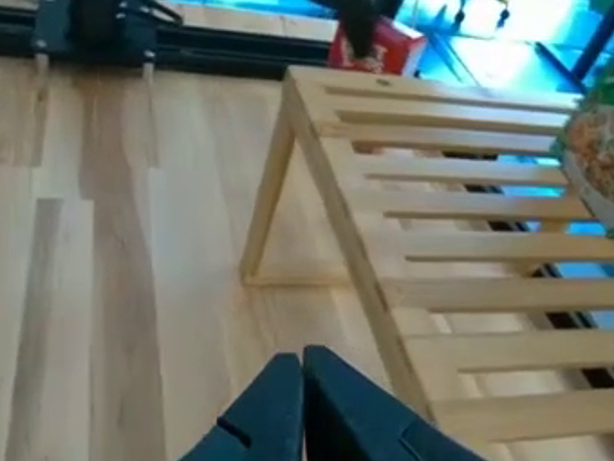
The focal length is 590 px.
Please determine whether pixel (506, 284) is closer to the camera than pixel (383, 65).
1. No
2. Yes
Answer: 2
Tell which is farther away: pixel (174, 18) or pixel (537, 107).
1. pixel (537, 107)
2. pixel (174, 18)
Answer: 2
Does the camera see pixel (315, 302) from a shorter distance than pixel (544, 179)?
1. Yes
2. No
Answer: 2
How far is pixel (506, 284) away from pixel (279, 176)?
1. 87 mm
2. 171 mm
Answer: 2
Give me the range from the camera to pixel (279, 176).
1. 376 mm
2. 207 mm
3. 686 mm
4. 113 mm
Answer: 1
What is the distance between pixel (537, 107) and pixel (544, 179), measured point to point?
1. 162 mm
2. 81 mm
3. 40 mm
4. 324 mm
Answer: 2
